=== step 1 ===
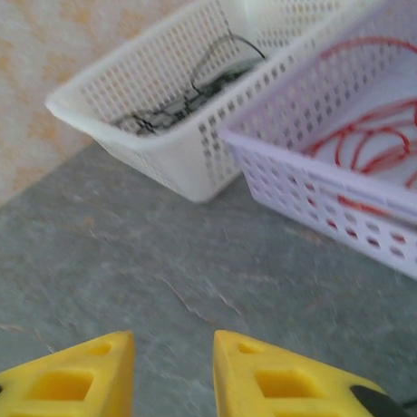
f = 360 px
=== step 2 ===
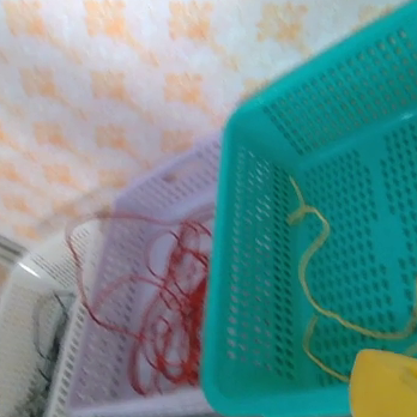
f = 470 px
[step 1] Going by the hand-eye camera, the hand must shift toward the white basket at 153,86 up.
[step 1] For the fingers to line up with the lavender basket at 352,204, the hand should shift four inches to the right.
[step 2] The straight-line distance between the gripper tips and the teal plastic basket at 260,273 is fifteen inches.
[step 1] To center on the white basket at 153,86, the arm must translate left.
